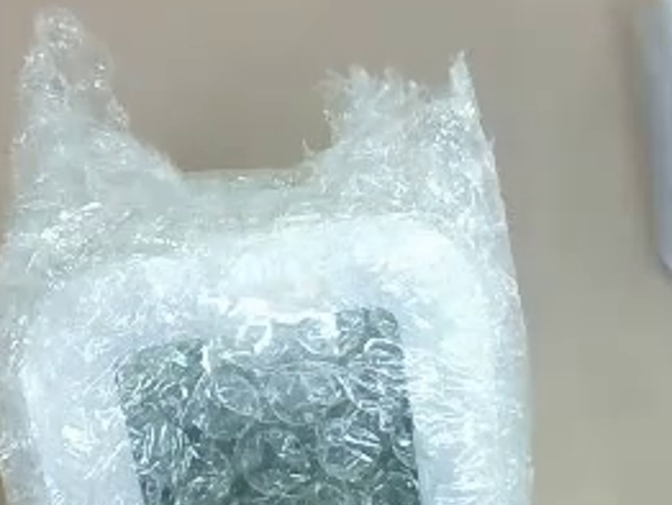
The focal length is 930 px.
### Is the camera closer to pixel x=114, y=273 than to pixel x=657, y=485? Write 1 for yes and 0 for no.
1

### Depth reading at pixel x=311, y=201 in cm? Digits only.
12.4

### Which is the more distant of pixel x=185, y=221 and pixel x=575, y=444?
pixel x=575, y=444

